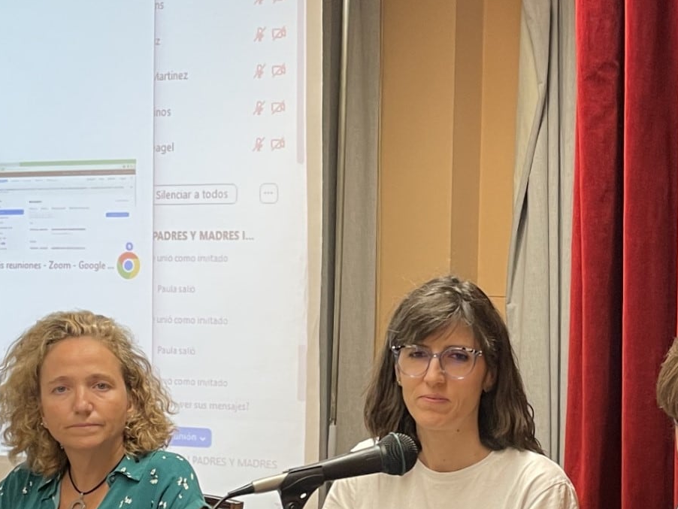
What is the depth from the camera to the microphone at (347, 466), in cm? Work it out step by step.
Edges: (229, 493), (418, 454)
Real span parallel to the image plane ≈ 21.4 cm
Span in the image = √((418 − 229)² + (493 − 454)²) = 193 px
Focal length ≈ 1380 px
Depth = focal length × real span ÷ span in the image = 1380 × 21.4 ÷ 193 = 153.0 cm
